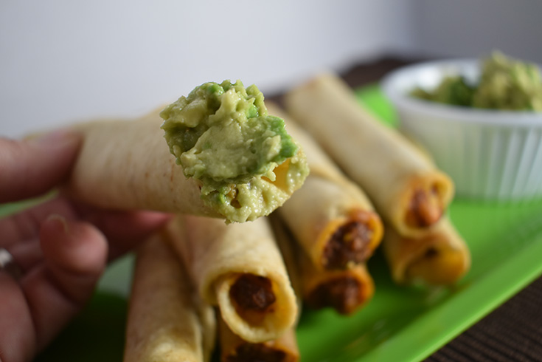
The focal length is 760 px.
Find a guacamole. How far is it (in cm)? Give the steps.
Location: (234, 148)
Edge pixels: (183, 97), (282, 202)
Apparent size = √((282 - 183)² + (202 - 97)²) = 144 px
True size ≈ 4.1 cm
Distance = focal length × true size / apparent size = 760 × 4.1 / 144 = 21.6 cm
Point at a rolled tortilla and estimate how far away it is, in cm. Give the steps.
Location: (164, 182)
Edge pixels: (77, 160), (299, 187)
Apparent size = √((299 - 77)² + (187 - 160)²) = 224 px
True size ≈ 7.4 cm
Distance = focal length × true size / apparent size = 760 × 7.4 / 224 = 25.1 cm
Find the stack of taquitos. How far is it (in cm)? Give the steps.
Location: (386, 180)
Edge pixels: (313, 80), (459, 278)
Apparent size = √((459 - 313)² + (278 - 80)²) = 246 px
True size ≈ 10.7 cm
Distance = focal length × true size / apparent size = 760 × 10.7 / 246 = 33.1 cm
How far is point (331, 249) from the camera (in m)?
0.29
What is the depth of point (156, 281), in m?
0.29
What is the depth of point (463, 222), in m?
0.36
